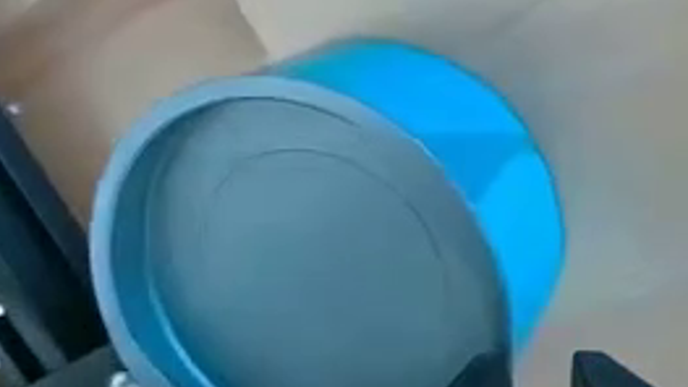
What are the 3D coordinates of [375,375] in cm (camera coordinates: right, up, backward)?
(0.5, -2.6, -11.9)

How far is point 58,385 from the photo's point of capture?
0.549 feet

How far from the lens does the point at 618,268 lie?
13.7cm

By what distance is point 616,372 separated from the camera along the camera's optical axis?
0.311 feet

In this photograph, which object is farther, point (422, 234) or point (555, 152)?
point (555, 152)

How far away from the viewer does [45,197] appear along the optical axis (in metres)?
0.18

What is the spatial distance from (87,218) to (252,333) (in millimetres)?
70

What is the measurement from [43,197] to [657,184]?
122 mm

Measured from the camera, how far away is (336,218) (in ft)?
0.38

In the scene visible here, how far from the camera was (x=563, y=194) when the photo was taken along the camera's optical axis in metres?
0.14

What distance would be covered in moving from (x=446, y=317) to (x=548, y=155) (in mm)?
39

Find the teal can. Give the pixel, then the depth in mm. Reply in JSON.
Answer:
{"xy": [328, 273], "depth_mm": 118}

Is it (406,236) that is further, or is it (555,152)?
(555,152)

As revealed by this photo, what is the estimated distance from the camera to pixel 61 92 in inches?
6.94

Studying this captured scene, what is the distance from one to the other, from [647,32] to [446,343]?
56mm

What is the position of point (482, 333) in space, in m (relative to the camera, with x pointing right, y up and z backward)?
(0.018, -0.018, -0.109)

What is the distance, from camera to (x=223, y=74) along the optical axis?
0.16 m
